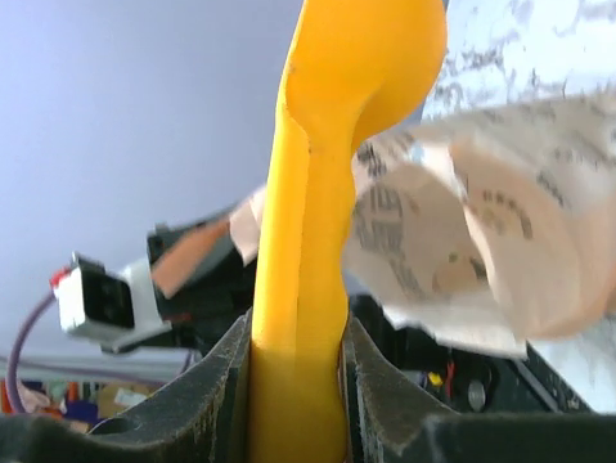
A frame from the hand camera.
From the camera's point of view, which is nearer: pixel (450, 381) or pixel (277, 349)?
Pixel (277, 349).
ok so pixel (14, 133) and pixel (567, 80), which one is further away from the camera in this shot
Pixel (14, 133).
Could you check which is nearer to the camera, pixel (511, 318) or pixel (18, 167)?
Pixel (511, 318).
